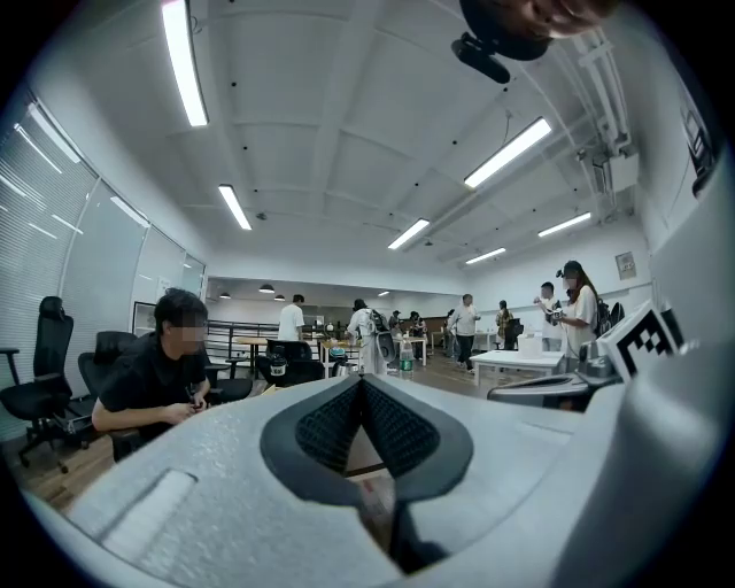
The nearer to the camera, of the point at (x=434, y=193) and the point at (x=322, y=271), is the point at (x=434, y=193).
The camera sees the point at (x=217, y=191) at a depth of 246 centimeters.
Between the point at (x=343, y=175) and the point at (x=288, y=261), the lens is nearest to the point at (x=343, y=175).
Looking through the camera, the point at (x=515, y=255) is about 427 centimeters away.
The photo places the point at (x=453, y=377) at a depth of 315 centimeters.
